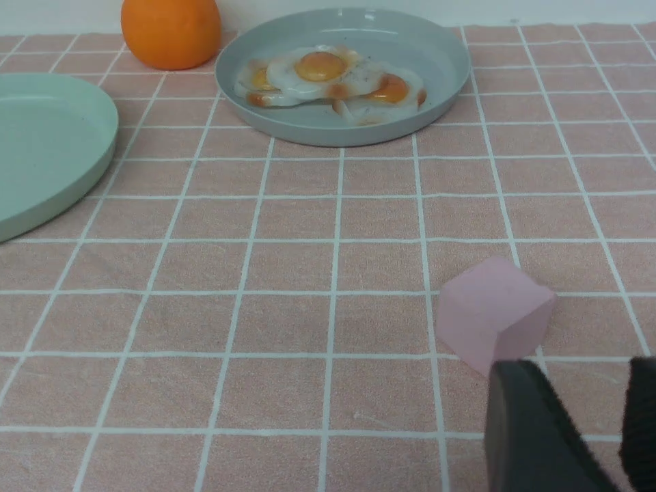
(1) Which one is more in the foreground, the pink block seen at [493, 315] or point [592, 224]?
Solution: The pink block seen at [493, 315]
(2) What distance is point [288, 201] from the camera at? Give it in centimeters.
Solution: 37.6 centimeters
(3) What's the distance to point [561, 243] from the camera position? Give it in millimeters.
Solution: 339 millimeters
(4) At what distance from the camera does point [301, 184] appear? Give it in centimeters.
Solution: 38.9 centimeters
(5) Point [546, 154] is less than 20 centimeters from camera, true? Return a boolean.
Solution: False
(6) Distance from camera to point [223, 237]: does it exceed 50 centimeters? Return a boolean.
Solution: False
